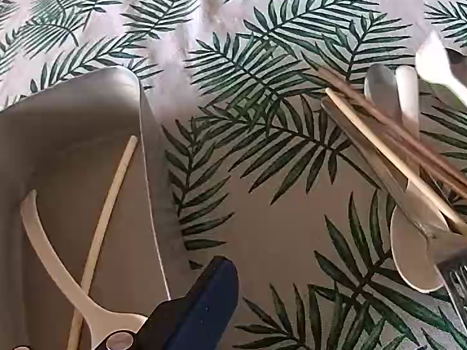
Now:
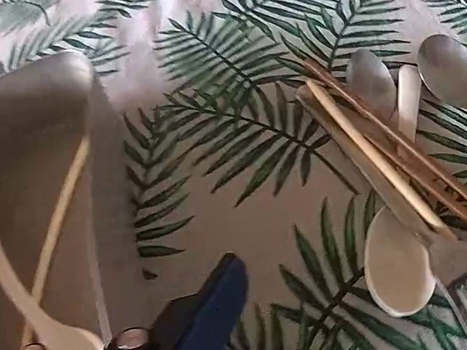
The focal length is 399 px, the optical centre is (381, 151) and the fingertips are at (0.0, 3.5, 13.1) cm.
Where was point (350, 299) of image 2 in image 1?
[378, 279]
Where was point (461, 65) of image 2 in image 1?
[464, 75]
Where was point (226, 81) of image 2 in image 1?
[255, 95]
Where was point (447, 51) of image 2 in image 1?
[451, 62]
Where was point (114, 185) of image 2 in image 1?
[159, 189]
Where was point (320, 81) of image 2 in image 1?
[340, 93]
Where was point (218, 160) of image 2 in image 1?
[253, 163]
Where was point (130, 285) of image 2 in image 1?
[177, 275]
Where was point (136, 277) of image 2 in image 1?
[182, 268]
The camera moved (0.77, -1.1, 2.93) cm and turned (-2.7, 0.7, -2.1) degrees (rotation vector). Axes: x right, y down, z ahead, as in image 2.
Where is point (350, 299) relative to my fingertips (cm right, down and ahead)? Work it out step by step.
In image 1: (378, 279)
Lens distortion: too large to triangulate
Estimated depth ≈ 17.0 cm
Right of the camera ≈ -1.4 cm
Down from the camera ≈ 6.7 cm
From the fingertips = (right, down, depth) - fingertips = (-1.4, 6.7, 17.0) - (0.0, 3.5, 13.1) = (-1.4, 3.2, 3.9) cm
Is that point where the fingertips would close? no
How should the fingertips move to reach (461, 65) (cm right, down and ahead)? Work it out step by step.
In image 1: (464, 75)
Lens distortion: small
Corrected for the turn = (464, 75) rotated by (2.7, -0.7, 2.1) degrees = (463, 59)
Parallax in y = 59 - 65 = -6 px, too small to triangulate
Estimated depth ≈ 24.9 cm
Right of the camera ≈ 5.2 cm
Down from the camera ≈ -5.6 cm
From the fingertips = (right, down, depth) - fingertips = (5.2, -5.6, 24.9) - (0.0, 3.5, 13.1) = (5.2, -9.1, 11.8) cm
Is that point where the fingertips would close? no
